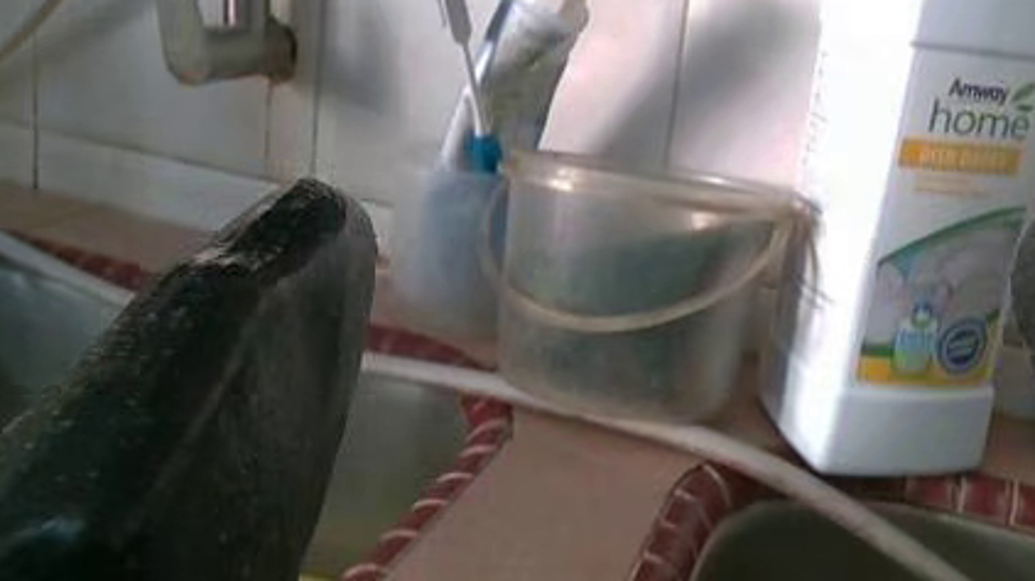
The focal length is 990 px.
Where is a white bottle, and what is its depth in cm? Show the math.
Pixel: (950, 28)
Edges: (807, 138), (1033, 193)
Size in pixels = sqrt((1033 - 807)**2 + (193 - 138)**2) = 233 px
Actual size ~ 8.3 cm
Depth = focal length * actual size / size in pixels = 990 * 8.3 / 233 = 35.3 cm
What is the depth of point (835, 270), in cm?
35.6
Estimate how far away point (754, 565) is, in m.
0.36
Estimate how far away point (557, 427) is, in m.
0.38
